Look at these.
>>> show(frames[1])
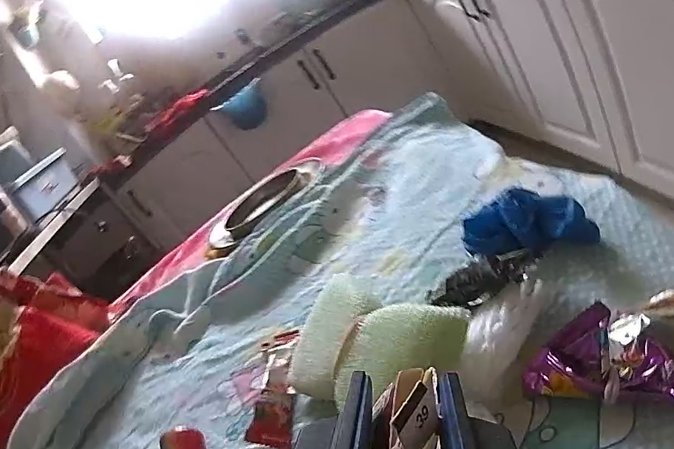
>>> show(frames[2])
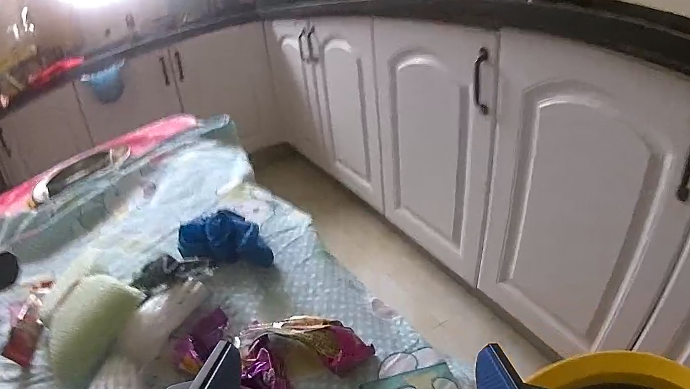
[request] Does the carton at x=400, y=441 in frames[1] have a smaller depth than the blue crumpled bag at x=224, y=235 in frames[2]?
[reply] Yep
